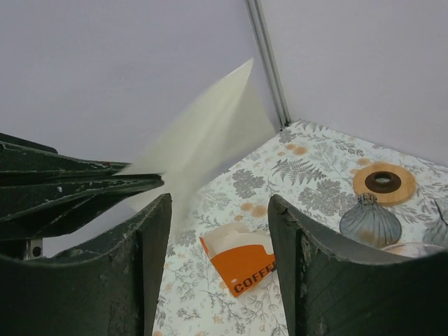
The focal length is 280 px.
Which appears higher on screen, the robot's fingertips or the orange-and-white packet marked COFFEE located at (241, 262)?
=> In the picture, the robot's fingertips appear higher than the orange-and-white packet marked COFFEE located at (241, 262).
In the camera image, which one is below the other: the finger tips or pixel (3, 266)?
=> In the camera image, pixel (3, 266) is below the finger tips.
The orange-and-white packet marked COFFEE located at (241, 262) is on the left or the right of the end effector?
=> Looks like right.
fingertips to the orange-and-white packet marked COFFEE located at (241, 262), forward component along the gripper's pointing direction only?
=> The orange-and-white packet marked COFFEE located at (241, 262) is 96 mm ahead.
